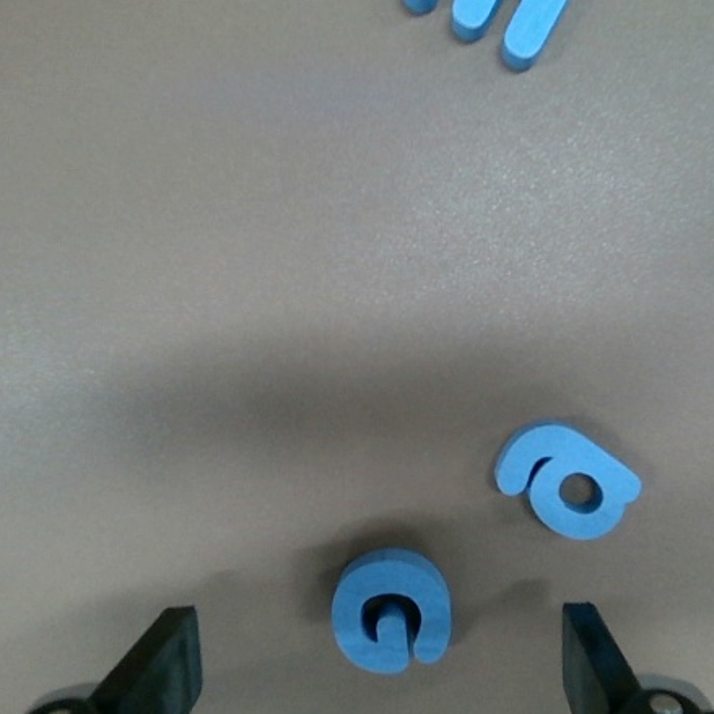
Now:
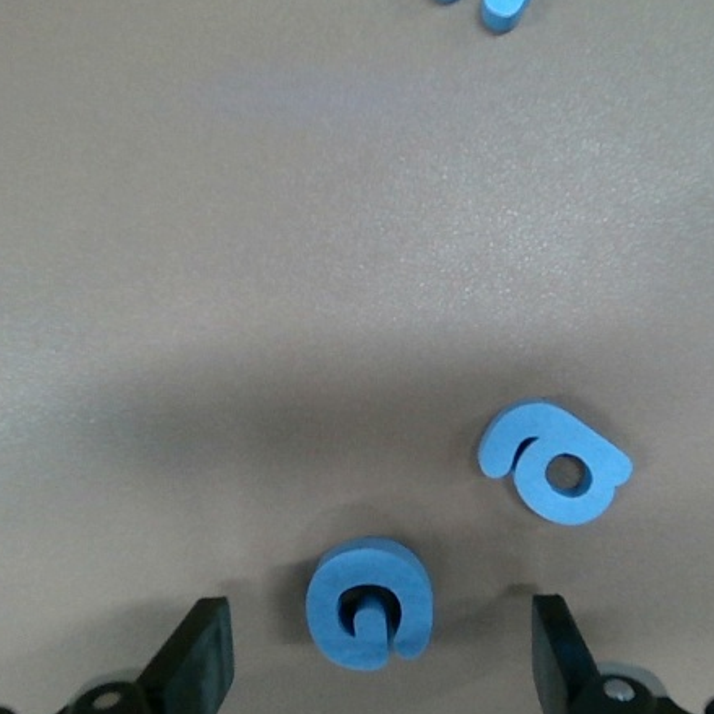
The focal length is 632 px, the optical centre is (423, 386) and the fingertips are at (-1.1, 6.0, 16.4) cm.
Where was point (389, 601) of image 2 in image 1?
[410, 608]
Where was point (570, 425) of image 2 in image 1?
[582, 446]
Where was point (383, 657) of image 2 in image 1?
[403, 661]
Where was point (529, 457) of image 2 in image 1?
[543, 476]
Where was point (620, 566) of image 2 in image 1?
[629, 578]
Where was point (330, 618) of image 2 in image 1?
[354, 625]
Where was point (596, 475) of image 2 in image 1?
[606, 493]
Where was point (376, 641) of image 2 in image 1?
[397, 646]
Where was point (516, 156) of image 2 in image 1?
[534, 189]
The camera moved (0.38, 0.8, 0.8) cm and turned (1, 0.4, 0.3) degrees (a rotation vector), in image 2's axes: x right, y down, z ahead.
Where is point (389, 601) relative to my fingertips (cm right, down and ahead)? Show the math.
In image 1: (410, 608)
Lens distortion: small
Corrected for the turn = (410, 608) rotated by (-1, -0.4, -0.3) degrees = (407, 621)
Shift in y = 621 - 601 = 20 px
Pixels from centre = 621 - 386 = 235 px
Depth = (focal length × move down - pixels from centre × move ahead) / shift = (632 × 0.8 - 235 × 0.8) / 20 = (505.6 - 188) / 20 = 317.6 / 20 = 15.9 cm
Right of the camera = (x - centre x) × depth / focal length = (389 - 423) × 15.9 / 632 = -0.9 cm
Down from the camera = (y - centre y) × depth / focal length = (601 - 386) × 15.9 / 632 = 5.4 cm
Offset = (right, down, depth) - fingertips = (-0.9, 5.4, 15.9) - (-1.1, 6.0, 16.4) = (0.2, -0.6, -0.5) cm
Between the fingers? yes
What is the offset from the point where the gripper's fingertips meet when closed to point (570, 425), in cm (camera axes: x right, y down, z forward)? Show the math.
In image 1: (582, 446)
Lens distortion: small
Corrected for the turn = (582, 446) rotated by (-1, -0.4, -0.3) degrees = (578, 456)
Shift in y = 456 - 425 = 31 px
Pixels from centre = 456 - 386 = 70 px
Depth = (focal length × move down - pixels from centre × move ahead) / shift = (632 × 0.8 - 70 × 0.8) / 31 = (505.6 - 56) / 31 = 449.6 / 31 = 14.5 cm
Right of the camera = (x - centre x) × depth / focal length = (570 - 423) × 14.5 / 632 = 3.4 cm
Down from the camera = (y - centre y) × depth / focal length = (425 - 386) × 14.5 / 632 = 0.9 cm
Offset = (right, down, depth) - fingertips = (3.4, 0.9, 14.5) - (-1.1, 6.0, 16.4) = (4.5, -5.1, -1.9) cm
Between the fingers? no
